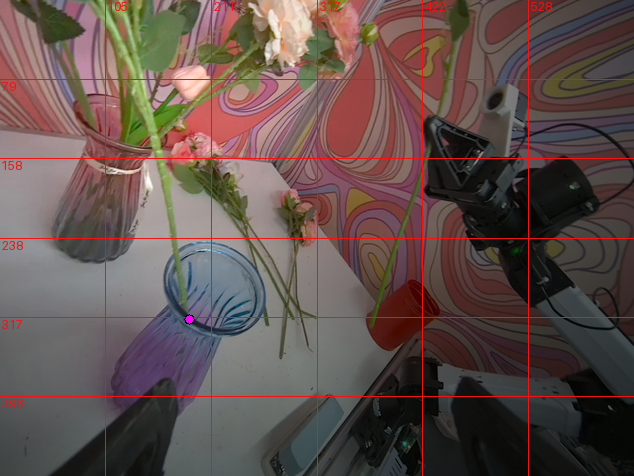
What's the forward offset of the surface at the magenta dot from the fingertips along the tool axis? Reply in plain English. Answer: About 119 millimetres.
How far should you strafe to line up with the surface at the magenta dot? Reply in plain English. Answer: It's 102 millimetres left.
